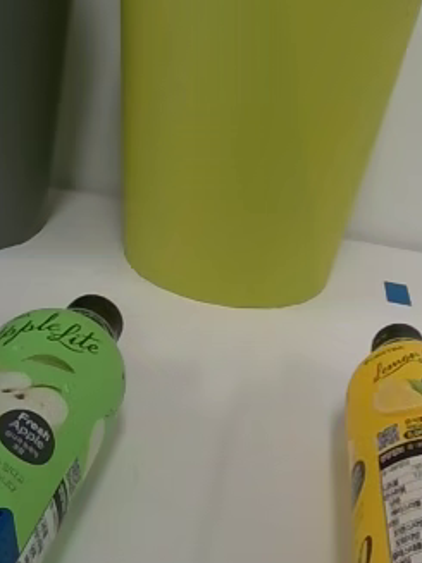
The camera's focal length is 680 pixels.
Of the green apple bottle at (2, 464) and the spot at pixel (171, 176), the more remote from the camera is the spot at pixel (171, 176).
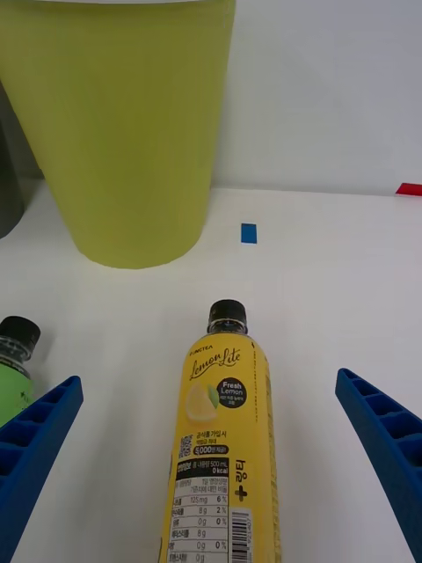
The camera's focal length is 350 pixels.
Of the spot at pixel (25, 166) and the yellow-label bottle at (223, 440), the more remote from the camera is the spot at pixel (25, 166).
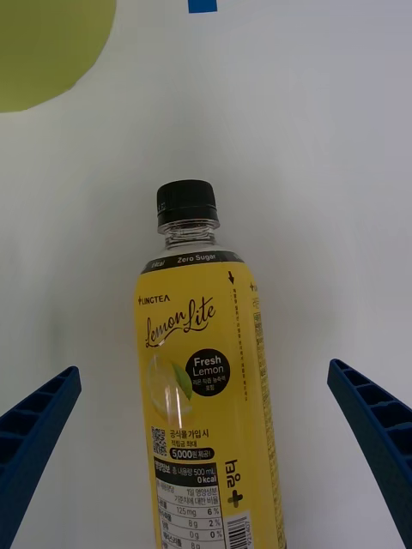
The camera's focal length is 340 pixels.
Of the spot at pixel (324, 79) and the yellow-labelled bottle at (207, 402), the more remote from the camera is the spot at pixel (324, 79).
